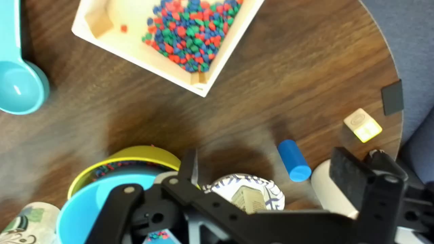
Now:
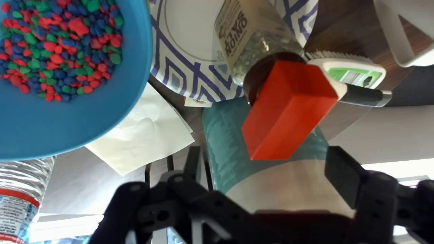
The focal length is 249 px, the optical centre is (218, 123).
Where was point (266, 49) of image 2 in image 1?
hidden
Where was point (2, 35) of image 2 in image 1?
hidden
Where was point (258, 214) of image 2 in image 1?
on the gripper
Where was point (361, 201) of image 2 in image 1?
on the gripper
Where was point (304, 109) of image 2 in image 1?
out of view
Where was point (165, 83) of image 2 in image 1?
hidden
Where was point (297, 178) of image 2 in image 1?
out of view
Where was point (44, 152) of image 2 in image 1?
out of view
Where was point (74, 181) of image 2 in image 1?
out of view
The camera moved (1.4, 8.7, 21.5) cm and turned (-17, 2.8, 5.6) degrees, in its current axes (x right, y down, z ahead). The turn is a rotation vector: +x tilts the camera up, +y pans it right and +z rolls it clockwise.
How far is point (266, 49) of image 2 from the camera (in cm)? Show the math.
Match in image 1: hidden, so can't triangulate
Depth ≈ 15.7 cm
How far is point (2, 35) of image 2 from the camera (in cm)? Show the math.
Match in image 1: hidden, so can't triangulate
Depth ≈ 17.1 cm
